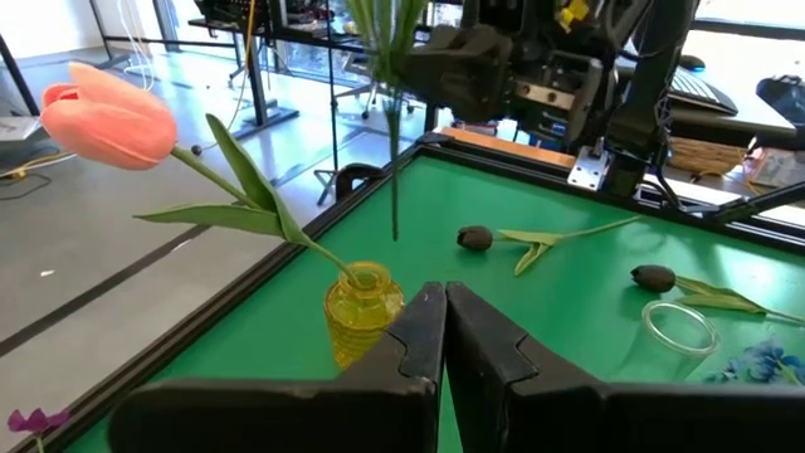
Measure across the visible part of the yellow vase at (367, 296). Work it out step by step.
Actual size ~ 7.6 cm
Opposite edges: (330, 334), (389, 275)
Size in pixels = sqrt((389 - 330)**2 + (334 - 275)**2) = 83 px
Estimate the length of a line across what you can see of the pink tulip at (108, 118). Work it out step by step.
Actual size ~ 3.4 cm
Opposite edges: (90, 159), (125, 82)
Size in pixels = sqrt((125 - 90)**2 + (159 - 82)**2) = 85 px
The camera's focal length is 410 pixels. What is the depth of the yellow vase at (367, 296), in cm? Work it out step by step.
Depth = focal length * actual size / size in pixels = 410 * 7.6 / 83 = 37.5 cm
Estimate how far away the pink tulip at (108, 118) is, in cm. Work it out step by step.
Depth = focal length * actual size / size in pixels = 410 * 3.4 / 85 = 16.4 cm
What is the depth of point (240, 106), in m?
3.226
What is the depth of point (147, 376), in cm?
36.5
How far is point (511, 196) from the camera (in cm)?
68.3
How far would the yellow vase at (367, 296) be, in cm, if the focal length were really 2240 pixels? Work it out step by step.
Depth = focal length * actual size / size in pixels = 2240 * 7.6 / 83 = 205.1 cm
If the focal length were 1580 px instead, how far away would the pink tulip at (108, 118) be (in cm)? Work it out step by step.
Depth = focal length * actual size / size in pixels = 1580 * 3.4 / 85 = 63.2 cm
